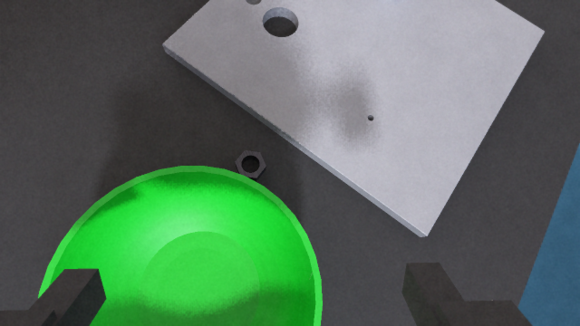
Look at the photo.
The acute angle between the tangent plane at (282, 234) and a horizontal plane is 65 deg.
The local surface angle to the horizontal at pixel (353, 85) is 0 deg.
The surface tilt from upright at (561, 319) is 0 deg.
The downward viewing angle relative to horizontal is 72 deg.
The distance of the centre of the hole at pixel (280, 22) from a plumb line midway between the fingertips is 16.3 centimeters.
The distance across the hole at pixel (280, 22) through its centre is 2.5 centimeters.
